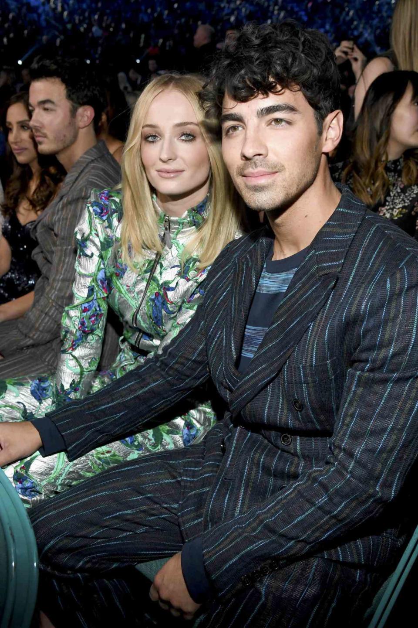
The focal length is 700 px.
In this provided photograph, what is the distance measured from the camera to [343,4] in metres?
4.41

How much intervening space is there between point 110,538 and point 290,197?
0.85 metres

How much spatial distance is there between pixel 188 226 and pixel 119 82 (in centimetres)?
299

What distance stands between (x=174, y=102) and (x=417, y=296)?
104cm

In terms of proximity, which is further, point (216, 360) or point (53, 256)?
point (53, 256)

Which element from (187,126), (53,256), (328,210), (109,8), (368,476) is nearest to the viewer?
(368,476)

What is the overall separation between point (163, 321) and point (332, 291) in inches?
28.8

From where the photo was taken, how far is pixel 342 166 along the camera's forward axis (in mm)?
2990

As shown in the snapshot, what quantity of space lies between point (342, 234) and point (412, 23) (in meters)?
2.23

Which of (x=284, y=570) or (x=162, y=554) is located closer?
(x=284, y=570)

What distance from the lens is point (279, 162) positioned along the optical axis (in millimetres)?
1487

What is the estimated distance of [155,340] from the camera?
206 cm

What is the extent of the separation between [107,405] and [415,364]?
30.7 inches

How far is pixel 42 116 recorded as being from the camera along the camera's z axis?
10.3ft

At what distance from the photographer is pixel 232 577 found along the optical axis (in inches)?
51.4

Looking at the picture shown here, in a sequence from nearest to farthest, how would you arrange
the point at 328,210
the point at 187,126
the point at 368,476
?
1. the point at 368,476
2. the point at 328,210
3. the point at 187,126

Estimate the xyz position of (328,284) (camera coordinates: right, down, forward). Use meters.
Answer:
(0.24, -0.06, 1.38)

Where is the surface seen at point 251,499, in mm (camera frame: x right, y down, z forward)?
(87, 385, 1449)

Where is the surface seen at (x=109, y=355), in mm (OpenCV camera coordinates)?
(-350, 145, 2455)

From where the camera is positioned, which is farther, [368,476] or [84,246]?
[84,246]

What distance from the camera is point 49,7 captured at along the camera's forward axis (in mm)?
4750

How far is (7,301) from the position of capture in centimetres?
316

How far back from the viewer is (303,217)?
5.01ft
